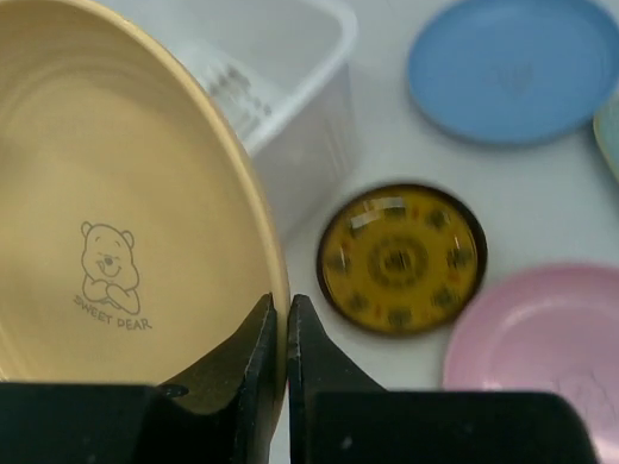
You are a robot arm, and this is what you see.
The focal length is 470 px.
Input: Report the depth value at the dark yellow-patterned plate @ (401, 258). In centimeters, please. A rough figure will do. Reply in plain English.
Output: In camera coordinates, the dark yellow-patterned plate @ (401, 258) has a depth of 41 cm.
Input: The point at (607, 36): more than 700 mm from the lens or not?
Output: no
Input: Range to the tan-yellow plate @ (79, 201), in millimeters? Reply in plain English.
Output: In this image, the depth of the tan-yellow plate @ (79, 201) is roughly 188 mm.
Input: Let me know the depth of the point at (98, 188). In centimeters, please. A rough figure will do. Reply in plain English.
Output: Seen from the camera, the point at (98, 188) lies at a depth of 18 cm.
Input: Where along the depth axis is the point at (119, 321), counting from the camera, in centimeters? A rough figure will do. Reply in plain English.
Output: From the lens, the point at (119, 321) is about 19 cm away.
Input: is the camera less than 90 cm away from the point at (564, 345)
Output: yes
